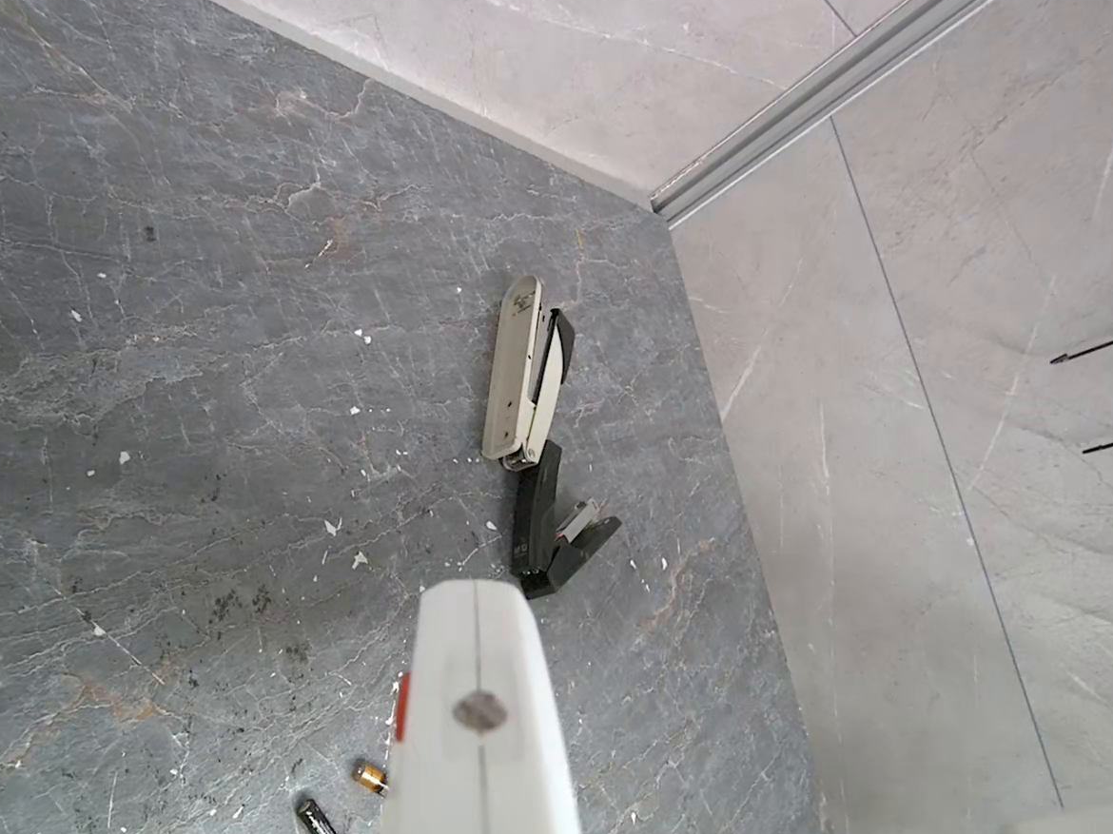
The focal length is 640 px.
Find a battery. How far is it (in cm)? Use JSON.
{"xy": [310, 812], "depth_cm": 31.6}
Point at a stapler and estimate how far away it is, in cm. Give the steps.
Pixel: (532, 360)
Opposite edges: (505, 295), (573, 574)
Span in the image = sqrt((573 - 505)^2 + (574 - 295)^2) = 287 px
Real span: about 21.9 cm
Distance from the camera = focal length * real span / span in the image = 640 * 21.9 / 287 = 48.8 cm
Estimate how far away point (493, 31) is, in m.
0.524
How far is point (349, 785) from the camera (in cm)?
34.1
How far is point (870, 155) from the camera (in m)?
0.658
